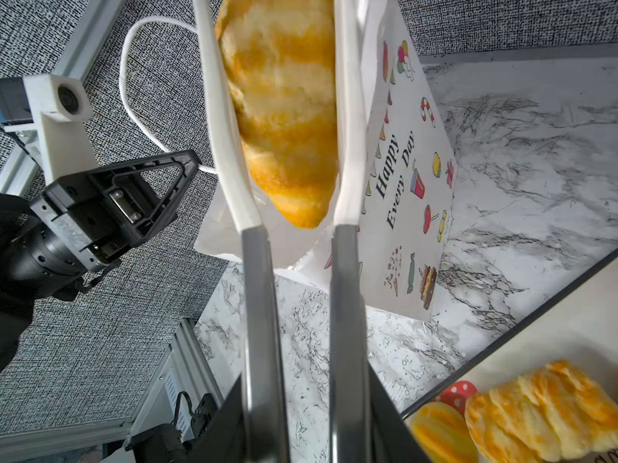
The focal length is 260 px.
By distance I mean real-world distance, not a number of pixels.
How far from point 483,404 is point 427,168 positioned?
0.736 ft

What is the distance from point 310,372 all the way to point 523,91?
19.29 inches

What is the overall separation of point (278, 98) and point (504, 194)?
33.9cm

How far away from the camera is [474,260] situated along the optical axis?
32.2 centimetres

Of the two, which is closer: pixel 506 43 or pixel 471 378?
pixel 471 378

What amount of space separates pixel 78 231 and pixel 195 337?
528mm

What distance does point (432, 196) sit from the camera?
0.296 m

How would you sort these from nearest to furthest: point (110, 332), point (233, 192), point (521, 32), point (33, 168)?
point (233, 192) < point (521, 32) < point (33, 168) < point (110, 332)

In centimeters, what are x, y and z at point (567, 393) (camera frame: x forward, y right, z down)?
(21.5, 21.2, 12.5)

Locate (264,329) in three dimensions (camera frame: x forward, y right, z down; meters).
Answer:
(0.066, -0.011, 0.023)

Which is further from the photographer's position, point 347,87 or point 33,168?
point 33,168

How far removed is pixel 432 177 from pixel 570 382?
0.681ft

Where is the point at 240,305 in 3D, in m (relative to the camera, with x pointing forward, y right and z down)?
(0.571, -0.151, 0.150)

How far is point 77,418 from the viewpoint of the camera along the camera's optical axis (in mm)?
621

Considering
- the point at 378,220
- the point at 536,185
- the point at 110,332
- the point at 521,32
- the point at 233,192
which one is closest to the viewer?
the point at 233,192

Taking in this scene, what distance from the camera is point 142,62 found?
1.511 ft

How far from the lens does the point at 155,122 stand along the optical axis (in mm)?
505

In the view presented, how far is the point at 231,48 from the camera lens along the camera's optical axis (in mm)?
98

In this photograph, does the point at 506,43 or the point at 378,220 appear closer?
the point at 378,220

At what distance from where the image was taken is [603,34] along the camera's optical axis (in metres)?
0.314

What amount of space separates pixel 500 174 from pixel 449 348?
8.57 inches

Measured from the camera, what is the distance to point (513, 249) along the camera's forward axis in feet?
0.988

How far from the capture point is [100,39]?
398 mm
